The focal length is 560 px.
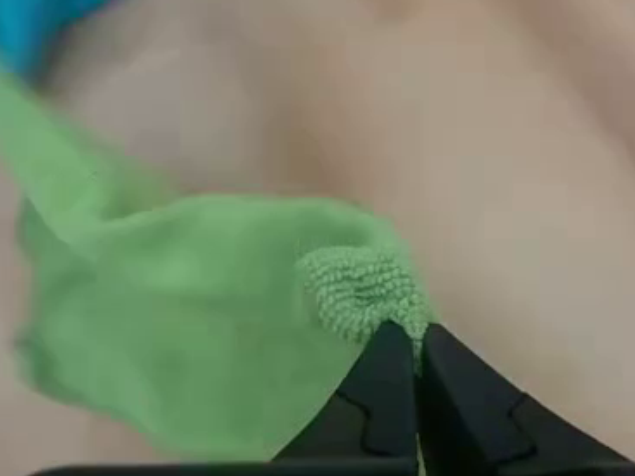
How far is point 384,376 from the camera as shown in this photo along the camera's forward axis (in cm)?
8.0

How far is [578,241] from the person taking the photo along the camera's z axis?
0.764ft

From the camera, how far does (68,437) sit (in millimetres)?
303

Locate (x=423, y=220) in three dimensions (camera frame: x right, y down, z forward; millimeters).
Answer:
(50, -8, 261)

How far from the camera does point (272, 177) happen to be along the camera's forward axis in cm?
29.8

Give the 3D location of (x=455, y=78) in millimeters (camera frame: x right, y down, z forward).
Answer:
(69, -79, 274)

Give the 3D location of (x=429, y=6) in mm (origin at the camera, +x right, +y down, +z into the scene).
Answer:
(59, -121, 291)

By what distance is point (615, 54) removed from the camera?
0.248 metres

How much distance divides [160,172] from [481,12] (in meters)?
0.193

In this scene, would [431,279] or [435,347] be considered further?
[431,279]

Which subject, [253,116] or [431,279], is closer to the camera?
[431,279]

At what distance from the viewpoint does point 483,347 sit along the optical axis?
237 mm

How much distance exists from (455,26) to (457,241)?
11.3 centimetres

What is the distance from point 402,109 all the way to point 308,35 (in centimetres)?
7.5

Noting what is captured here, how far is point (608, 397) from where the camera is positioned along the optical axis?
8.41 inches

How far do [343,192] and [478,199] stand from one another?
67 mm

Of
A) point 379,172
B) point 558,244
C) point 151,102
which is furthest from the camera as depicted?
point 151,102

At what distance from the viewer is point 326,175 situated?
28.7 cm

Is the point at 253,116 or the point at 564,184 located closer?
the point at 564,184

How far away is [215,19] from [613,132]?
0.232 metres

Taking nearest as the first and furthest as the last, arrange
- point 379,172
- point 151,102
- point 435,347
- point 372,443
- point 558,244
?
point 372,443 → point 435,347 → point 558,244 → point 379,172 → point 151,102

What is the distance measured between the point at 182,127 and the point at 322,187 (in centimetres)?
9.8

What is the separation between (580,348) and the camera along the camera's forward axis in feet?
0.728
